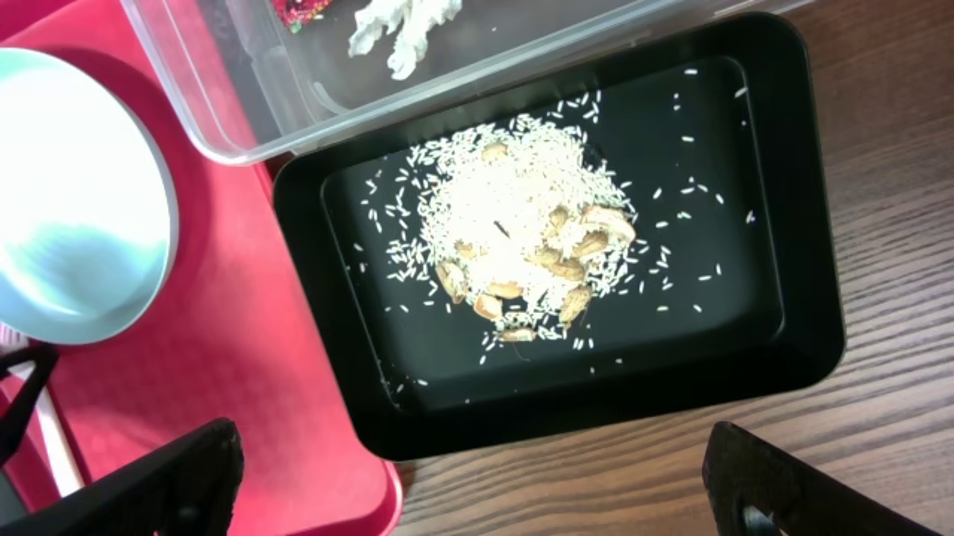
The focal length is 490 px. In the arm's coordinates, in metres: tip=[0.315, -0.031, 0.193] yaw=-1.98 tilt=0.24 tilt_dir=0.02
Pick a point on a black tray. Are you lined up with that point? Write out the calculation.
Black tray: pixel (677, 359)
Going straight down, the gripper lands at: (508, 258)
Error right in the image ≈ 0.102 m
Error up in the image ≈ -0.060 m
Image right, in the arm's axes = (cos(yaw), sin(yaw)) = (cos(-1.98), sin(-1.98)) = (-0.398, -0.917)
Image up, in the arm's axes = (-sin(yaw), cos(yaw)) = (0.917, -0.398)
Move = error right × image right + error up × image up = 0.102 × (-0.398, -0.917) + (-0.060) × (0.917, -0.398) = (-0.096, -0.070) m
Target = tip + move = (0.315, -0.031) + (-0.096, -0.070) = (0.219, -0.101) m
Length of the move = √((-0.096)² + (-0.070)²) = 0.119 m
Lined up (within 0.02 m)? 0.119 ≥ 0.02, so no
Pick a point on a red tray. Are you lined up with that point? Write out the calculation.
Red tray: pixel (219, 355)
Going straight down, the gripper lands at: (508, 258)
Error right in the image ≈ -0.196 m
Error up in the image ≈ -0.075 m
Image right, in the arm's axes = (cos(yaw), sin(yaw)) = (cos(-1.98), sin(-1.98)) = (-0.398, -0.917)
Image up, in the arm's axes = (-sin(yaw), cos(yaw)) = (0.917, -0.398)
Move = error right × image right + error up × image up = -0.196 × (-0.398, -0.917) + (-0.075) × (0.917, -0.398) = (0.009, 0.210) m
Target = tip + move = (0.315, -0.031) + (0.009, 0.210) = (0.324, 0.179) m
Length of the move = √(0.009² + 0.210²) = 0.210 m
Lined up (within 0.02 m)? 0.210 ≥ 0.02, so no
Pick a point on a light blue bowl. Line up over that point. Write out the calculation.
Light blue bowl: pixel (87, 195)
Going straight down, the gripper lands at: (508, 258)
Error right in the image ≈ -0.275 m
Error up in the image ≈ 0.033 m
Image right, in the arm's axes = (cos(yaw), sin(yaw)) = (cos(-1.98), sin(-1.98)) = (-0.398, -0.917)
Image up, in the arm's axes = (-sin(yaw), cos(yaw)) = (0.917, -0.398)
Move = error right × image right + error up × image up = -0.275 × (-0.398, -0.917) + 0.033 × (0.917, -0.398) = (0.140, 0.239) m
Target = tip + move = (0.315, -0.031) + (0.140, 0.239) = (0.455, 0.208) m
Length of the move = √(0.140² + 0.239²) = 0.277 m
Lined up before moving (within 0.02 m)? 0.277 ≥ 0.02, so no
